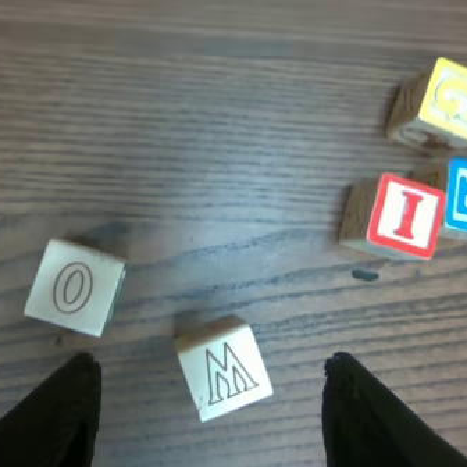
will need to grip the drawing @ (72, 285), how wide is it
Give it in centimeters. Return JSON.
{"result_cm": 1.4}
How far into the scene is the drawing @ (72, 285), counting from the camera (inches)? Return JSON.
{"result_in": 6.7}
